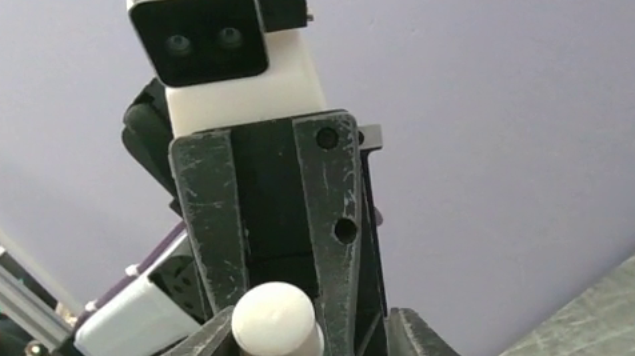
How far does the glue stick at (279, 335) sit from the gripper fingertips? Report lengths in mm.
Approximately 28 mm.
